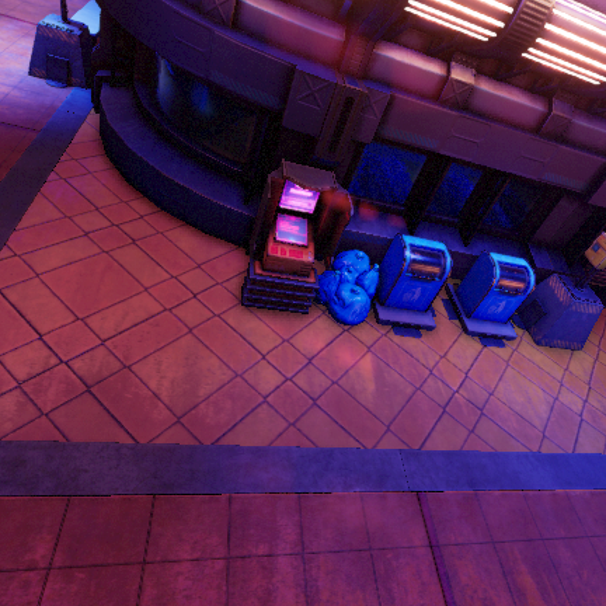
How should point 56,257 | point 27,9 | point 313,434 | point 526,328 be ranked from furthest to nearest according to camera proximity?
1. point 27,9
2. point 526,328
3. point 56,257
4. point 313,434

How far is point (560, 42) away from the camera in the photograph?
4.94 metres

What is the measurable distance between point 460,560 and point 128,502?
11.1ft

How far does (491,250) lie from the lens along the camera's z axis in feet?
27.2

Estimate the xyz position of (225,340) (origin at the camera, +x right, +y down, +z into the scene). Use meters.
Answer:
(-0.97, 0.45, 5.99)

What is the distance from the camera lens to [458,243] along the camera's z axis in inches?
318

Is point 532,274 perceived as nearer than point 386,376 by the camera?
No

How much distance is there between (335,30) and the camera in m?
5.54

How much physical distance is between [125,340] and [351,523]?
10.8 feet

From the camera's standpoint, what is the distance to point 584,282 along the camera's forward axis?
7430 millimetres

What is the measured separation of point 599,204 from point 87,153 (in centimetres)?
896

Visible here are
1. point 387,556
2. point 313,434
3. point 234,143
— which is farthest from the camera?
point 234,143

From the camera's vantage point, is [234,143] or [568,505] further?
[234,143]

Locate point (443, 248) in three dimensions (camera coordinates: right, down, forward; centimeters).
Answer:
(225, -87, 687)

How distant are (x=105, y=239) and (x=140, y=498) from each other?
3.74 metres

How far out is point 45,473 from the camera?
4402 mm

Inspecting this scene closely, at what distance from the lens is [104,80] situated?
8556 millimetres

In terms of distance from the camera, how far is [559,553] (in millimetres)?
5160

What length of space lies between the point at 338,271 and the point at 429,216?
257 cm

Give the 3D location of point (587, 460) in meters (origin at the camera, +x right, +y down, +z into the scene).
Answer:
(4.05, 2.22, 6.20)

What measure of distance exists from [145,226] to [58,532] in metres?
4.29

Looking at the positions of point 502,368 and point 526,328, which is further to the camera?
point 526,328

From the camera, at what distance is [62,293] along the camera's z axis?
229 inches
